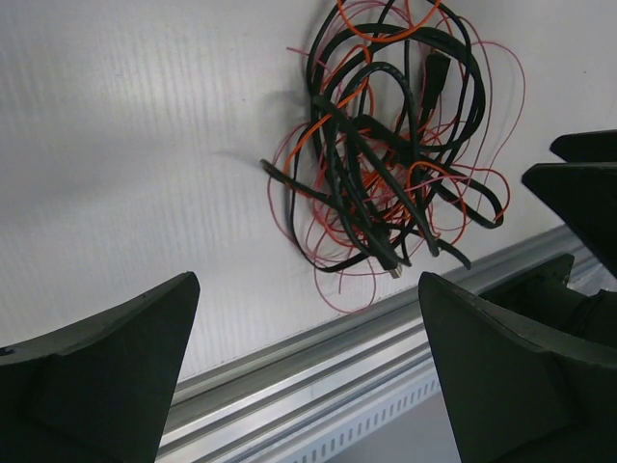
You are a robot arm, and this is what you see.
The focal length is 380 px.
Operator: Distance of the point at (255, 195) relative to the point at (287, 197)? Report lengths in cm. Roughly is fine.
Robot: 2 cm
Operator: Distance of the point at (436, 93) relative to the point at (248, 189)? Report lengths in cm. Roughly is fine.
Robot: 16 cm
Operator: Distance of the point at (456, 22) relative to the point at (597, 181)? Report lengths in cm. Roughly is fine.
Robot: 14 cm
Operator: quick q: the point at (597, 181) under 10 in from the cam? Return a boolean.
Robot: True
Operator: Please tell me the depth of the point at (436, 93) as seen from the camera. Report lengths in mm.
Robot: 275 mm
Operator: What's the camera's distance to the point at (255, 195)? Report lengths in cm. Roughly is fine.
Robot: 24 cm
